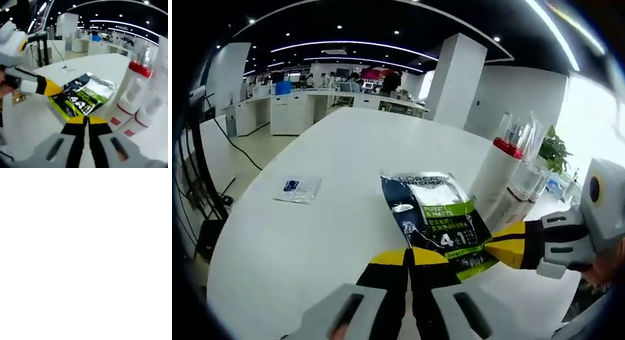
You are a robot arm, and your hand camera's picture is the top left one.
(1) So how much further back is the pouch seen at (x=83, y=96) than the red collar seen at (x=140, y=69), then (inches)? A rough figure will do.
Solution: About 3 in.
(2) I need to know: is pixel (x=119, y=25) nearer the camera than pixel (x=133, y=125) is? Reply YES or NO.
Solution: NO.
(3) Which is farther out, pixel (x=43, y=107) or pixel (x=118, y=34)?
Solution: Pixel (x=118, y=34).
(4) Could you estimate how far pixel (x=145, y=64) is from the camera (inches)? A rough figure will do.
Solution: About 3 in.
